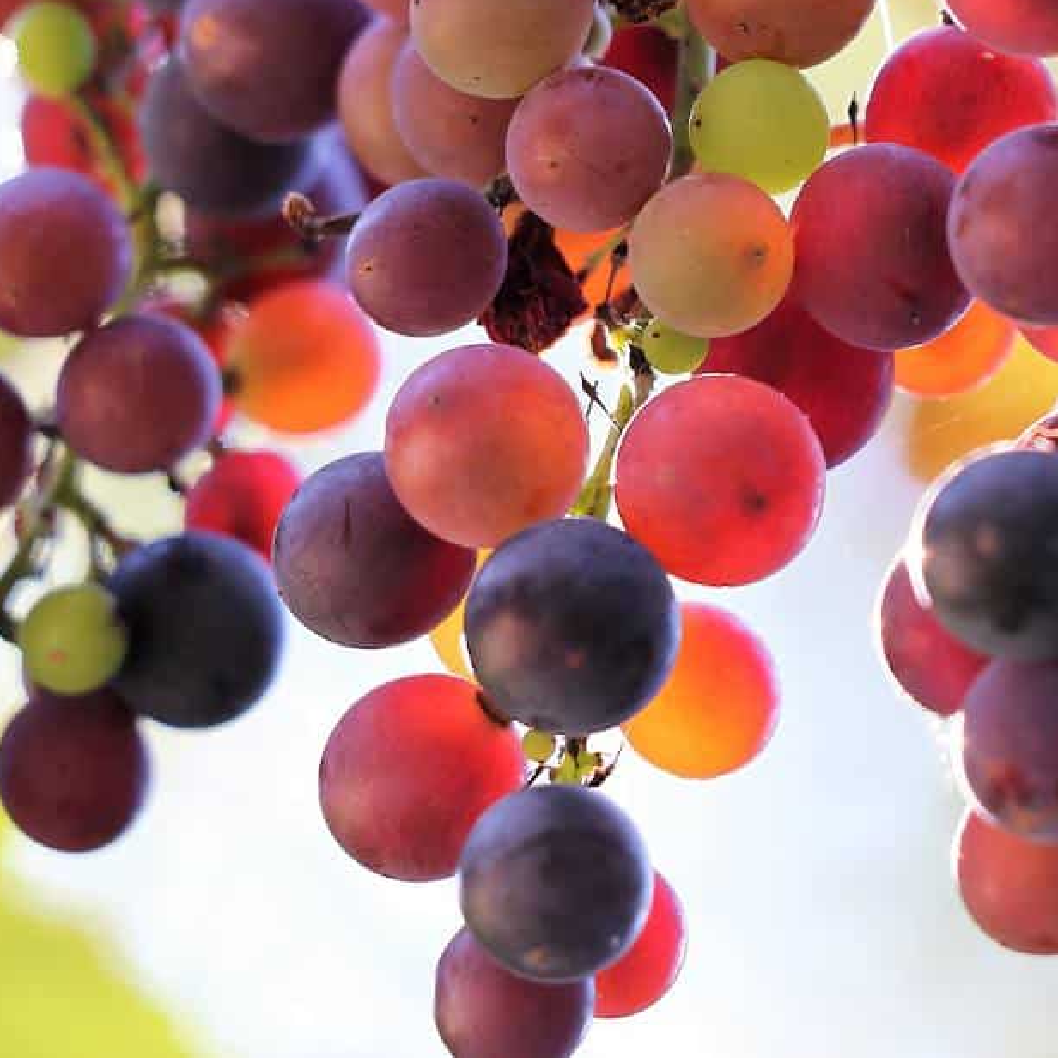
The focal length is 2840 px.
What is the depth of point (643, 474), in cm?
20.7
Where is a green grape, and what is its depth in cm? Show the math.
Position in the image: (760, 126)
Edges: (694, 105), (826, 146)
Size in the image = √((826 − 694)² + (146 − 105)²) = 138 px
Real size ≈ 1.1 cm
Depth = focal length × real size ÷ size in the image = 2840 × 1.1 ÷ 138 = 22.6 cm
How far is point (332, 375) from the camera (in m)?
0.287
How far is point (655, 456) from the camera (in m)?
0.206
